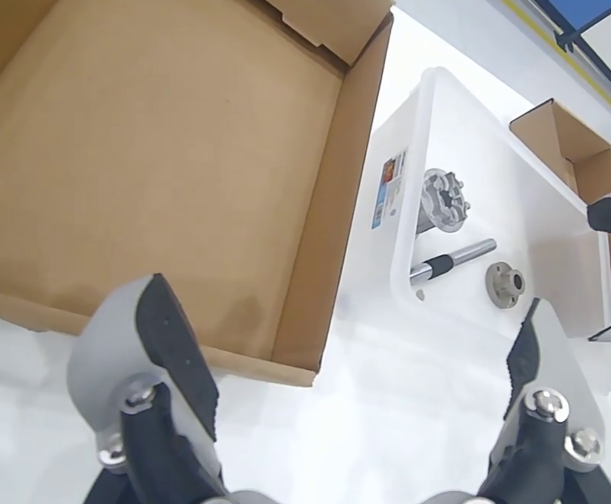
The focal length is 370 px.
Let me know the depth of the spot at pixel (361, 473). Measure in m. 0.269
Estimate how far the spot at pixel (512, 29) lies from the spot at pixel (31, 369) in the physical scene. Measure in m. 2.660
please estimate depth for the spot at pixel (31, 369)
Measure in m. 0.200
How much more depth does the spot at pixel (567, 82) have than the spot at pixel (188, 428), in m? 2.211
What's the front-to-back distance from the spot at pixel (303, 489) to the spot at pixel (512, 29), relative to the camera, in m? 1.817
